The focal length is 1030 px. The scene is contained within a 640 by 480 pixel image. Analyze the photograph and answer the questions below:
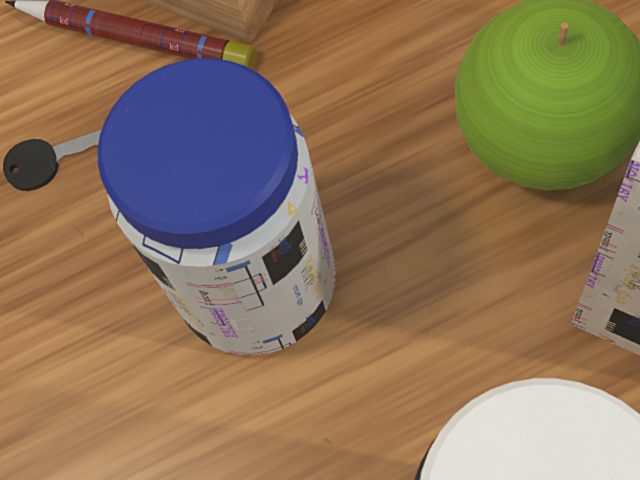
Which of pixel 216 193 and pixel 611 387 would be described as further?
pixel 611 387

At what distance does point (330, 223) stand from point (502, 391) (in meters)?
0.188

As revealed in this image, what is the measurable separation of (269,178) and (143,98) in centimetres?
4.7

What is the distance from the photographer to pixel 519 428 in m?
0.222

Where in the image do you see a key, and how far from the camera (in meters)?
(42, 160), 0.427 meters

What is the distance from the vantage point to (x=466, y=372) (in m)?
0.376

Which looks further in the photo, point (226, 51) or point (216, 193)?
point (226, 51)

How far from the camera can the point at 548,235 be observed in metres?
0.394

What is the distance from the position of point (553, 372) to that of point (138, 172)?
17.1cm

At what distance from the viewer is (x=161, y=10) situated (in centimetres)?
45.5

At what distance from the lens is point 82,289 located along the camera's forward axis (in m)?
0.405

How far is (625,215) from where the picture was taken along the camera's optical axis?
0.287 m

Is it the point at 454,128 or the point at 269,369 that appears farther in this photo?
the point at 454,128

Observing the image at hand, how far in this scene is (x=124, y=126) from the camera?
0.299 metres

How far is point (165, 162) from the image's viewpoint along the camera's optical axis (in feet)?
0.961

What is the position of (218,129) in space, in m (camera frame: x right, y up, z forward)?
(-0.029, 0.032, 0.295)

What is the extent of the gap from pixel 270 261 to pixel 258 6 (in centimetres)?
16.1

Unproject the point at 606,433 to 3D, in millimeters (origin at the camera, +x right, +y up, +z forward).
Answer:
(61, -41, 219)
